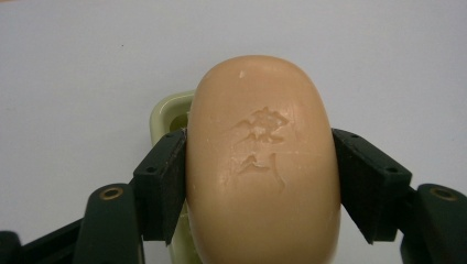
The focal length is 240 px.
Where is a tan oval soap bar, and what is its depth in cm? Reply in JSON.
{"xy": [263, 198], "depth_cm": 7.1}
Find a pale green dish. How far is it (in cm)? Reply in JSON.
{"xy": [169, 114], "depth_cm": 15.3}
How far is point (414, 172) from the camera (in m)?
0.17
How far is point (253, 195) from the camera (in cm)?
7.1
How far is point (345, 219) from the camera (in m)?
0.15
